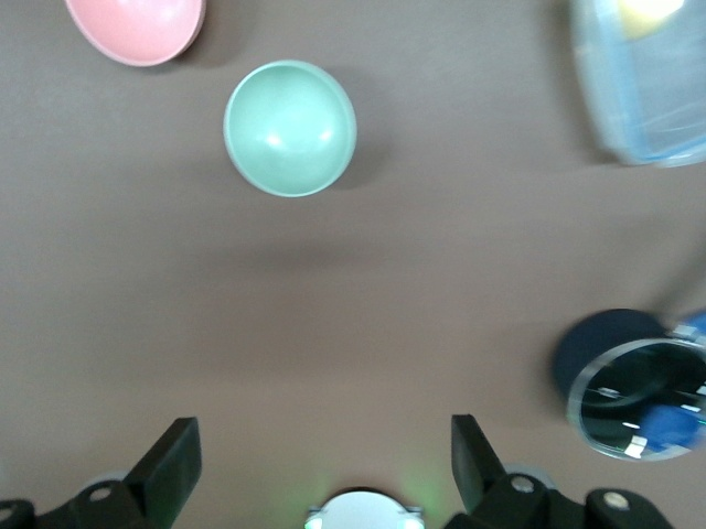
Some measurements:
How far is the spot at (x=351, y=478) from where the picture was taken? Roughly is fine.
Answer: Around 27 in.
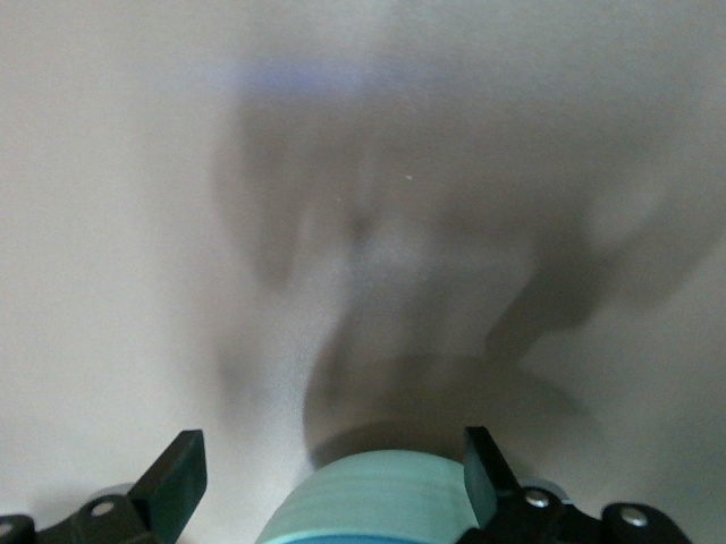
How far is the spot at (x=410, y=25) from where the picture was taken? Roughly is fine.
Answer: Around 5 in.
